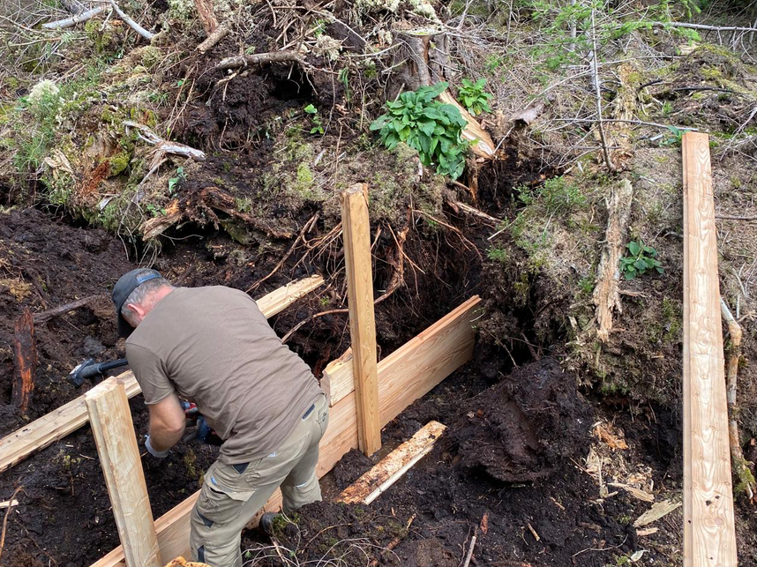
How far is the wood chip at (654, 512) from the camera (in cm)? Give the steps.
Edge pixels: (634, 527), (680, 500)
True size: about 27.5 cm
Apparent size = sqrt((680 - 634)^2 + (527 - 500)^2) = 53 px
Focal length: about 550 px
Depth = focal length * true size / apparent size = 550 * 27.5 / 53 = 285.4 cm
